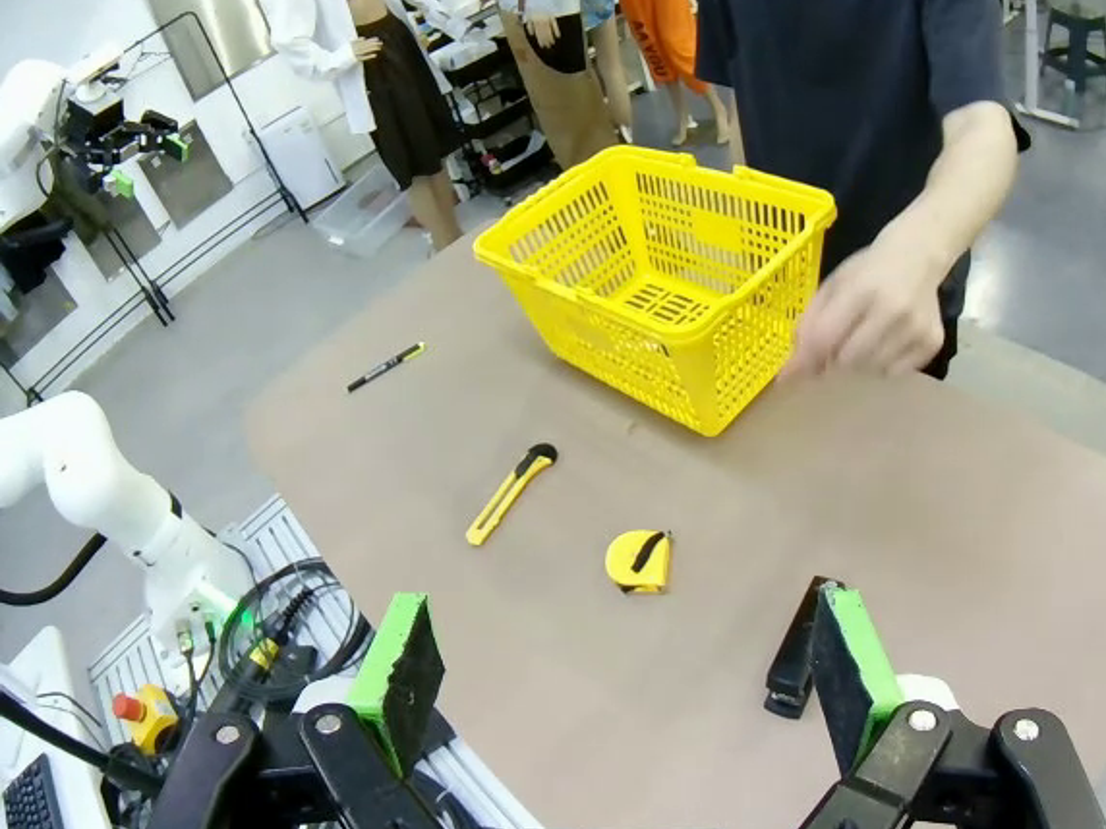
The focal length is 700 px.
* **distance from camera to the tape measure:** 64.2 centimetres
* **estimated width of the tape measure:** 6.1 centimetres
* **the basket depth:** 95.5 centimetres
